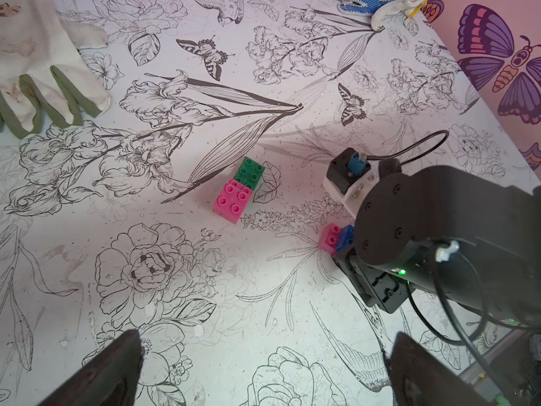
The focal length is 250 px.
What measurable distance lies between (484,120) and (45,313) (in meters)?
0.797

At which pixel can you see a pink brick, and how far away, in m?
(234, 201), 0.279 m

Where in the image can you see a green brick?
[250,173]

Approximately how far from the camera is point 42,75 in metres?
0.316

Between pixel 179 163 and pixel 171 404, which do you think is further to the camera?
pixel 179 163

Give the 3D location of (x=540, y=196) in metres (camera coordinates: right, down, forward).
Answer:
(0.163, -0.004, 0.155)

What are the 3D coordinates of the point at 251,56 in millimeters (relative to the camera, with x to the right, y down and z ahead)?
(-33, -239, 441)

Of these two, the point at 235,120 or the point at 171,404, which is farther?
the point at 235,120

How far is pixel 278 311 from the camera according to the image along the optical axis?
30.4cm

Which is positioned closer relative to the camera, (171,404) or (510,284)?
(510,284)

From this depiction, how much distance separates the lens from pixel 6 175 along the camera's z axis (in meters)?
0.280

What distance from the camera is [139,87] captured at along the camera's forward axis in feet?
1.187

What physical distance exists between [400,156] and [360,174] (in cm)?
23.8

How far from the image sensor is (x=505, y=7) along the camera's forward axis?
53.1cm

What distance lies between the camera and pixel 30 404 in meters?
0.222

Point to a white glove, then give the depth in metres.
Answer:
(16, 61), 0.316 metres

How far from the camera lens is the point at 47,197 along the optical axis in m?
0.282

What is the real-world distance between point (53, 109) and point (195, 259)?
9.60 inches

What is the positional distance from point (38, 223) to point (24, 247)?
26mm

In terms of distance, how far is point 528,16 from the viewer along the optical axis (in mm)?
506
